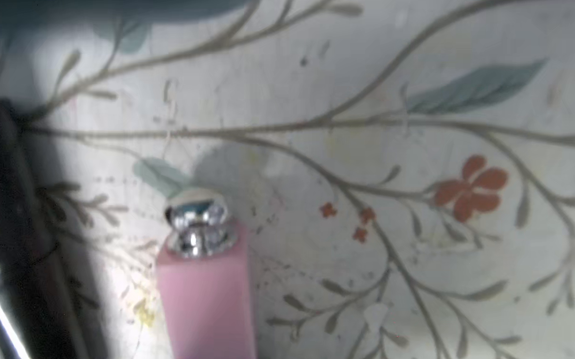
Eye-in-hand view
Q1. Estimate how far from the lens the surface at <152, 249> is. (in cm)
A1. 8.1 centimeters

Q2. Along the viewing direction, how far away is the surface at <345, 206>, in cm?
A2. 8.5 centimeters

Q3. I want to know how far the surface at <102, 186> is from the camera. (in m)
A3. 0.076 meters

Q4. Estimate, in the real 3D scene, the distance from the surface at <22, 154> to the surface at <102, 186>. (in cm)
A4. 1.8 centimeters

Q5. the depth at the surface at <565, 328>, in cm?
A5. 10.1 centimeters

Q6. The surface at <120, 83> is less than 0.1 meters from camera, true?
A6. yes

